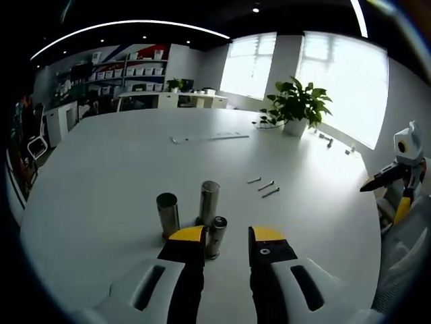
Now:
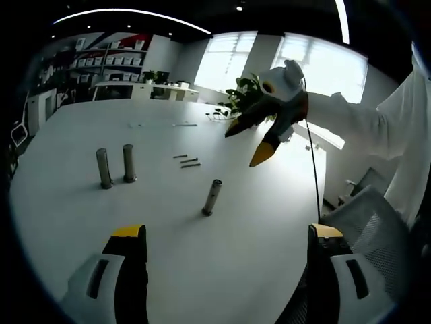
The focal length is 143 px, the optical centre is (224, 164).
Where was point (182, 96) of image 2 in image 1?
[211, 103]
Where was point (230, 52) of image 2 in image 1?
[253, 56]
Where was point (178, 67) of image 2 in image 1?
[201, 74]
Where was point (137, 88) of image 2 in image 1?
[163, 97]
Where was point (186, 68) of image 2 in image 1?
[210, 75]
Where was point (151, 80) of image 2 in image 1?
[176, 88]
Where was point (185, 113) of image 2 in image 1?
[228, 122]
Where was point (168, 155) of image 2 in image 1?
[237, 181]
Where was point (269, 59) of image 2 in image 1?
[294, 59]
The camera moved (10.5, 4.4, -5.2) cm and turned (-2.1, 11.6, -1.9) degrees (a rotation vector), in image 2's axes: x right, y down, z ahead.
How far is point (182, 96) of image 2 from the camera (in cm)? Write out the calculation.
Match in image 1: (211, 103)
Lens distortion: too large to triangulate
Depth ~ 295.5 cm
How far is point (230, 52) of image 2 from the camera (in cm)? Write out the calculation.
Match in image 1: (253, 56)
Lens distortion: too large to triangulate
Depth ~ 284.1 cm
